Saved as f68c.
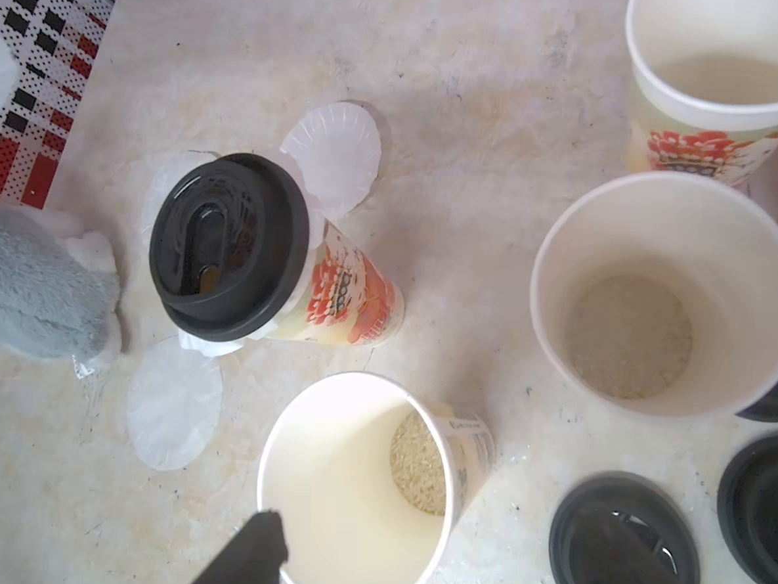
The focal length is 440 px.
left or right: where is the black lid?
left
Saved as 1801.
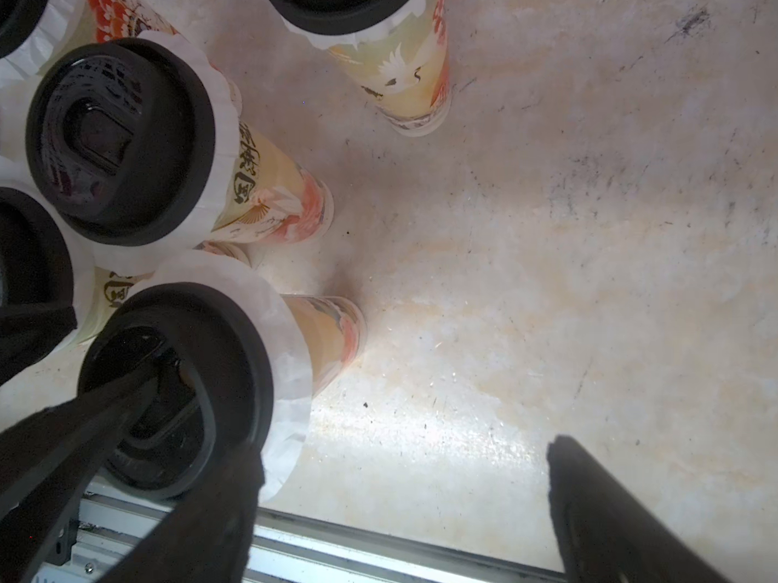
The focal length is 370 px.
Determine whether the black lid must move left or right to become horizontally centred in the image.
right
